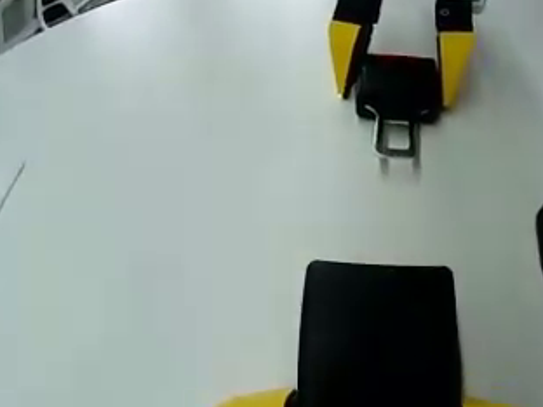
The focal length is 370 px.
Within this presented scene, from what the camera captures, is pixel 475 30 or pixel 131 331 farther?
pixel 475 30

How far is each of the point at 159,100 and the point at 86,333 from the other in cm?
18.2

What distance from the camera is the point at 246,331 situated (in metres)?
0.143

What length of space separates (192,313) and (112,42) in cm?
39.6

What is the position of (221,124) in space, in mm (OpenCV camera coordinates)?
(-33, -51, 234)

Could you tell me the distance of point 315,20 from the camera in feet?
1.071

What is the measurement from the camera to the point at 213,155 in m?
0.215

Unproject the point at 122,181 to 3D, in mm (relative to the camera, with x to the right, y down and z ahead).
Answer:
(-95, -14, 218)

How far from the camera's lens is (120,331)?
15.4 cm

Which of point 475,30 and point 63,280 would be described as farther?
point 475,30

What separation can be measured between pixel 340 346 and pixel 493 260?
8.8 cm

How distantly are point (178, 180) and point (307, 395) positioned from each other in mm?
145

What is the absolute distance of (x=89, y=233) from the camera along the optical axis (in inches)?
7.73

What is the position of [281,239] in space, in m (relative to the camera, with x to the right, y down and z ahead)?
(0.004, 0.016, 0.168)

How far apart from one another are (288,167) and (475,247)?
105 mm

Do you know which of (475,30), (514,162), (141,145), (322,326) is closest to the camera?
(322,326)

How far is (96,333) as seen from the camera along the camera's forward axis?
0.509 ft

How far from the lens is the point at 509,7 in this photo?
1.072 feet

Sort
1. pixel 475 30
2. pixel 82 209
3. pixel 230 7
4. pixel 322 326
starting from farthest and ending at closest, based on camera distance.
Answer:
1. pixel 230 7
2. pixel 475 30
3. pixel 82 209
4. pixel 322 326

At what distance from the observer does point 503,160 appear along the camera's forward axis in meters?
0.174

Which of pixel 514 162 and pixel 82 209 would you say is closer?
pixel 514 162

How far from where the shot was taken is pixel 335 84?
24.3 centimetres

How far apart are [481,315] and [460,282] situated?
0.017 m
